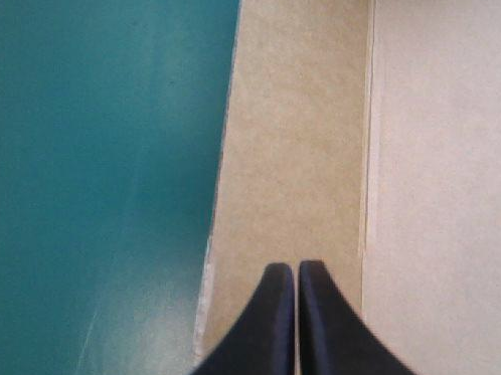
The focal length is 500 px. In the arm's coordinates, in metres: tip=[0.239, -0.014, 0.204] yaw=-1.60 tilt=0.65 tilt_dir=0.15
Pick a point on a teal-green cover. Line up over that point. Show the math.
Teal-green cover: pixel (104, 49)
Spot straight below the gripper: (333, 301)
Error right in the image ≈ -0.138 m
Error up in the image ≈ 0.160 m
Image right, in the arm's axes = (cos(yaw), sin(yaw)) = (cos(-1.60), sin(-1.60)) = (-0.029, -1.000)
Image up, in the arm's axes = (-sin(yaw), cos(yaw)) = (1.000, -0.029)
Move = error right × image right + error up × image up = -0.138 × (-0.029, -1.000) + 0.160 × (1.000, -0.029) = (0.164, 0.133) m
Goal = tip + move = (0.239, -0.014) + (0.164, 0.133) = (0.403, 0.119) m
Distance to move = √(0.164² + 0.133²) = 0.211 m
Already lined up (within 0.02 m)? 0.211 ≥ 0.02, so no
